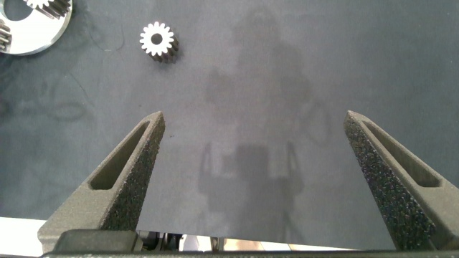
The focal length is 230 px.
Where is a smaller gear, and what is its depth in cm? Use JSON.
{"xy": [160, 43], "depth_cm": 29.7}
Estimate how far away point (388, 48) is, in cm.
30.1
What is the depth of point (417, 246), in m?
0.075
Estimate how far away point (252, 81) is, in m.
0.304
